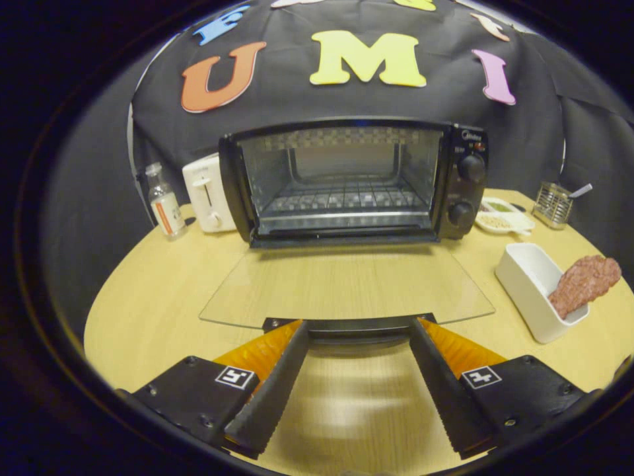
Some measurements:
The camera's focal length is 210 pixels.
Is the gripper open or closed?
The gripper is open, with a wide gap between its two fingers.
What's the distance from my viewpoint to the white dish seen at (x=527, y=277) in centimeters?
13.4 cm
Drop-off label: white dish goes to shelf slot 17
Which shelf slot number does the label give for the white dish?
Slot 17
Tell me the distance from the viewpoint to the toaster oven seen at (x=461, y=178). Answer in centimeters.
20.7 cm
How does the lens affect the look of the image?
The wide fisheye lens bends the scene and leaves dark, rounded edges around it.
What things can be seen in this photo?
Toaster oven, white toaster, bottle, white dishes, reddish-brown lumpy item, metal container, colourful letters, table, gripper
